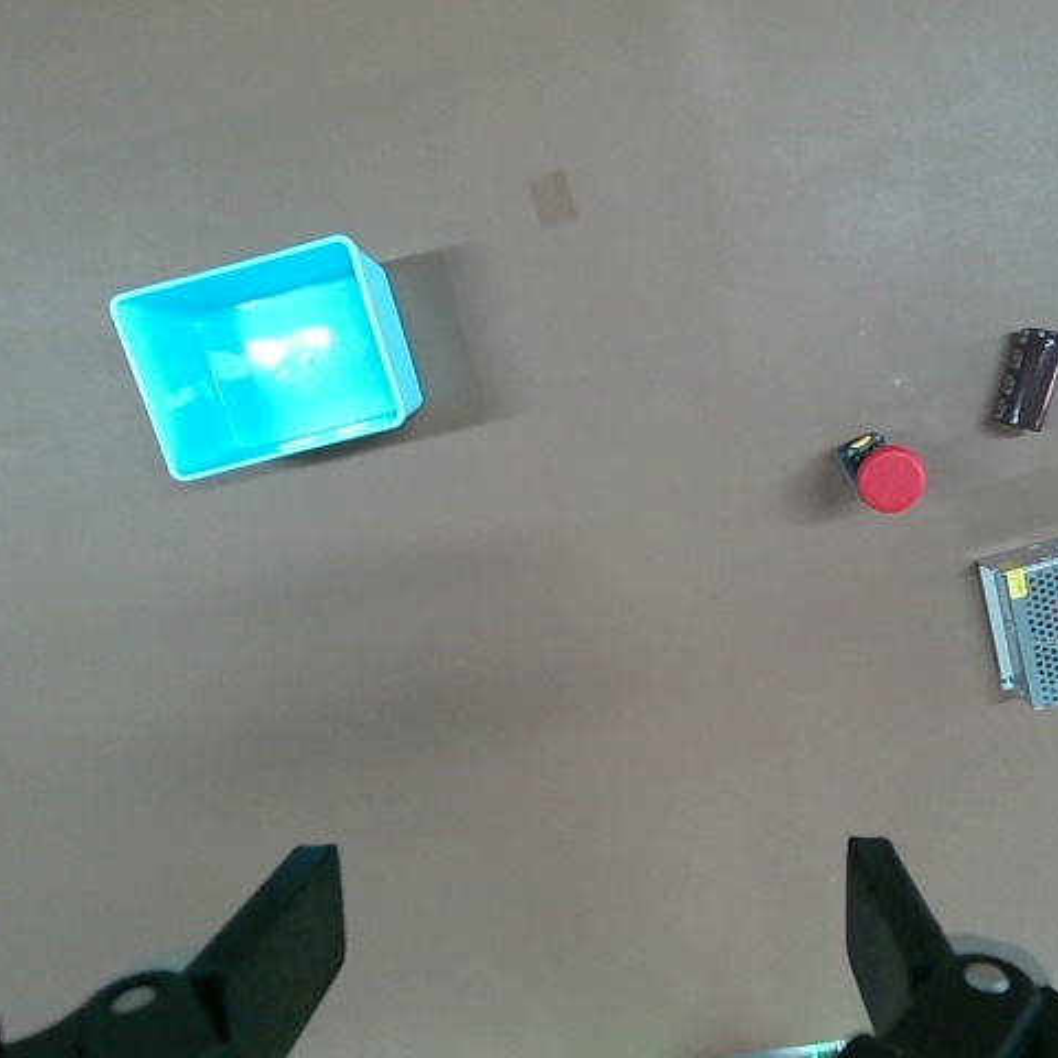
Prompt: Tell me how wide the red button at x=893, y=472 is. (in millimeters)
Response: approximately 39 mm

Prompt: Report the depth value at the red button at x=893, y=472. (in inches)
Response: approximately 19.2 in

